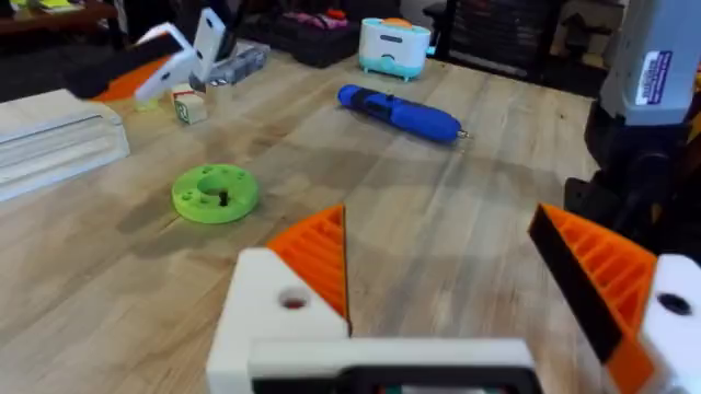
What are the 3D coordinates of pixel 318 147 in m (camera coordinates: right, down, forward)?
(-0.041, -0.075, 0.556)

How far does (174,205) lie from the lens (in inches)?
16.16

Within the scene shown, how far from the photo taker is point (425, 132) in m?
0.59

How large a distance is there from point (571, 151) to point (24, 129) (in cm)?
72.5

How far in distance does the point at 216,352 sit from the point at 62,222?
0.35 m

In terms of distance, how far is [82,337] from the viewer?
0.30 metres

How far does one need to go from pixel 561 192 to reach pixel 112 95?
20.60 inches

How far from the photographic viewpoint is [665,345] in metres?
0.11

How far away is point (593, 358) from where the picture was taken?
0.33 meters

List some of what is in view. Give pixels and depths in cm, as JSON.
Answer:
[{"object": "white box", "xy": [55, 138], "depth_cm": 44.4}]

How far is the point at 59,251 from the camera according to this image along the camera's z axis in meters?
0.36

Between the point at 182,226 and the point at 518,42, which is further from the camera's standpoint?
the point at 518,42

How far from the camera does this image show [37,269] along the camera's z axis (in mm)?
342

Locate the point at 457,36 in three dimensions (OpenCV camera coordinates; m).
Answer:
(0.499, -0.747, 1.811)

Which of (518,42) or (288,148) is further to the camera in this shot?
(518,42)

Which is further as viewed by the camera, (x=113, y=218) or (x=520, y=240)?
(x=520, y=240)

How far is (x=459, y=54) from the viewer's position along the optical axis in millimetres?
1842

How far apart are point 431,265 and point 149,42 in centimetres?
31.7
